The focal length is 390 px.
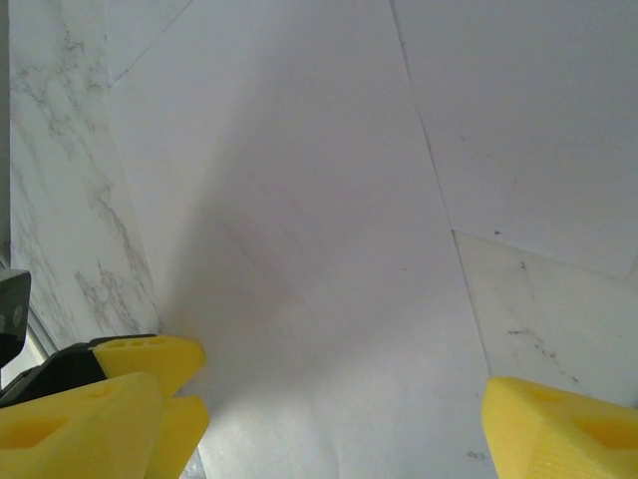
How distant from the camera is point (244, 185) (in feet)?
0.652

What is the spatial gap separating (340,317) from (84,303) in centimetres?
28.6

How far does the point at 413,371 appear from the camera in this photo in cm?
15.7

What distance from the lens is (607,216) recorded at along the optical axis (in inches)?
4.33

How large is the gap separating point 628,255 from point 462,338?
0.057m

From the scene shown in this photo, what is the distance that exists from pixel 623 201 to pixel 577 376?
0.055 metres

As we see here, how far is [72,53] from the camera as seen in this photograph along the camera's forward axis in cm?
28.8

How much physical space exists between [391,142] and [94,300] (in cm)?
30.7

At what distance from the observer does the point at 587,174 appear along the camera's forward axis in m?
0.111

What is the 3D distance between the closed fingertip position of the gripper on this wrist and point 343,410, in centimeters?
10.1

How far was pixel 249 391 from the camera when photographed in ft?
0.740

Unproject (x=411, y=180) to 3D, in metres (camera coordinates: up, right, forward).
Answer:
(0.023, 0.034, 0.144)

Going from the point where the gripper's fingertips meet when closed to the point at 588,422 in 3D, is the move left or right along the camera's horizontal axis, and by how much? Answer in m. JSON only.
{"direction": "right", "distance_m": 0.048}

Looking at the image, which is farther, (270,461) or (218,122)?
(270,461)

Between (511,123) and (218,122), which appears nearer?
(511,123)

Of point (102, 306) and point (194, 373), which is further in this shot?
point (102, 306)

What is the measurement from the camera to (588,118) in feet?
0.357

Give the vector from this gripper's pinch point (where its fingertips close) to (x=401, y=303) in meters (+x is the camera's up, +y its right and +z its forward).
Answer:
(0.012, 0.032, 0.062)

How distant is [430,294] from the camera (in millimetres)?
147

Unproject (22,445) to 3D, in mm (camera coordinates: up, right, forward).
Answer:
(-36, -53, 69)

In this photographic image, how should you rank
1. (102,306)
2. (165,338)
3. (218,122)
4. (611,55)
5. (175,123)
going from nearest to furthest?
(611,55)
(218,122)
(175,123)
(165,338)
(102,306)

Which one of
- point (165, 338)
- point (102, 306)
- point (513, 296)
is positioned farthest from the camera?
point (102, 306)

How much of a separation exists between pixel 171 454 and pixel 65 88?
289mm

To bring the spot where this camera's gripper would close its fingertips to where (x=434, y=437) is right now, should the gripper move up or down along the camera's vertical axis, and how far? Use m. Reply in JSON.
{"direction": "down", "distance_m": 0.042}

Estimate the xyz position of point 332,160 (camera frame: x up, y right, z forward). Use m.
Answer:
(0.034, 0.006, 0.164)

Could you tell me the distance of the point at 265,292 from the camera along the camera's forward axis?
0.203m

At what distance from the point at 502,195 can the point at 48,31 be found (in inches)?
14.15
